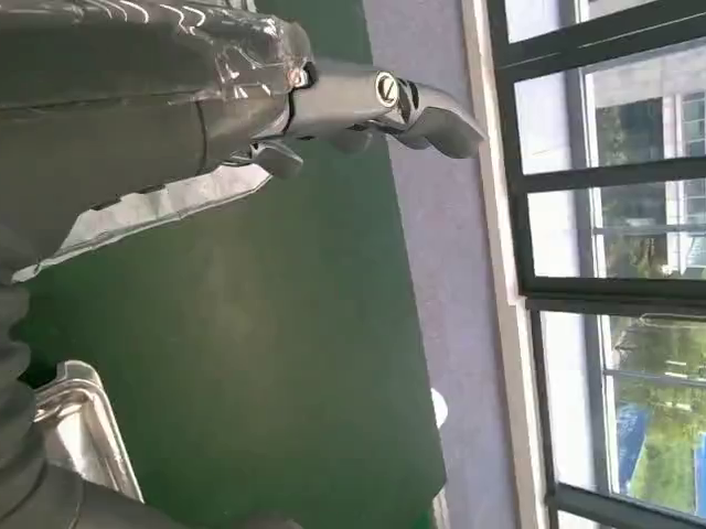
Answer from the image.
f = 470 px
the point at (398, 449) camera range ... 0.62 m
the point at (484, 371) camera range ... 2.38 m
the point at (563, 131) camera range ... 2.37 m
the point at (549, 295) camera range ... 2.51 m
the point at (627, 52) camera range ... 2.11 m
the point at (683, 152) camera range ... 2.09 m
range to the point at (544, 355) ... 2.69 m
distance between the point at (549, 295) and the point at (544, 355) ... 0.40 m
